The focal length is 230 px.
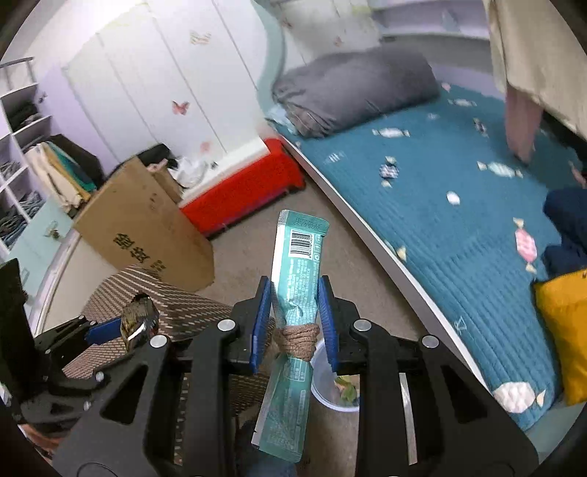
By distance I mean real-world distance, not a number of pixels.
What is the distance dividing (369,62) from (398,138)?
0.491m

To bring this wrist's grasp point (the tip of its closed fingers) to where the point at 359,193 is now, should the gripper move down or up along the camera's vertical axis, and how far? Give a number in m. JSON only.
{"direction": "up", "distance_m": 0.137}

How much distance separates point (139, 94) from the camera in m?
1.073

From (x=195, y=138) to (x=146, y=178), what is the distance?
54.5 cm

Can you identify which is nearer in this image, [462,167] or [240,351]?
[240,351]

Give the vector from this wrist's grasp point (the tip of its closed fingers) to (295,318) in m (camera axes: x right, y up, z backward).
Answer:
(0.000, -0.012, 0.017)

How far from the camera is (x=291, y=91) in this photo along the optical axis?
109.8 cm

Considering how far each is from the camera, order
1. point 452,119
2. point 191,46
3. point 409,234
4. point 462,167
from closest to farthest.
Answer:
point 409,234 → point 462,167 → point 452,119 → point 191,46

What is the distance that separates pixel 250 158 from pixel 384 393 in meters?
1.397

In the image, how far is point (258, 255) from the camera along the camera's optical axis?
50.89 inches

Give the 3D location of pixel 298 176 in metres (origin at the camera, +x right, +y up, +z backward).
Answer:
(0.024, 0.322, -1.451)

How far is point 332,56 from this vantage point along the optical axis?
4.020 ft

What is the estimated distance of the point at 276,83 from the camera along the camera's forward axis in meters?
1.301

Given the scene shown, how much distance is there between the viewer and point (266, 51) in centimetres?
118.5

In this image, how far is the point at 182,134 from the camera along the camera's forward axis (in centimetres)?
136.6

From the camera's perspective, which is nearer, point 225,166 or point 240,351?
point 240,351

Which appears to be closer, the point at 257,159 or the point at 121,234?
the point at 121,234

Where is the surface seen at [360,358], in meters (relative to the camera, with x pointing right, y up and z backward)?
(0.022, -0.044, -0.064)

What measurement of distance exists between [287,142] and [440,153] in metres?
0.868

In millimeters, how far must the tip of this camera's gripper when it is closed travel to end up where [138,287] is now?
346

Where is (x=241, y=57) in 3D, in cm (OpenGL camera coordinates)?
(-35.2, 112.5, -117.1)

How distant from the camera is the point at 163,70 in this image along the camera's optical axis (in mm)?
1047

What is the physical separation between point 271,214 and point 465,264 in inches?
48.57

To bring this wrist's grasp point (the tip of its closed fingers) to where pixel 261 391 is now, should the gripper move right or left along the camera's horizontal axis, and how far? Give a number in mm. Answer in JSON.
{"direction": "left", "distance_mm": 60}

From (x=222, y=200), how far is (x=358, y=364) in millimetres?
1408

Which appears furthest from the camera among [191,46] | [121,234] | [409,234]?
[191,46]

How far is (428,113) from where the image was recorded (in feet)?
2.834
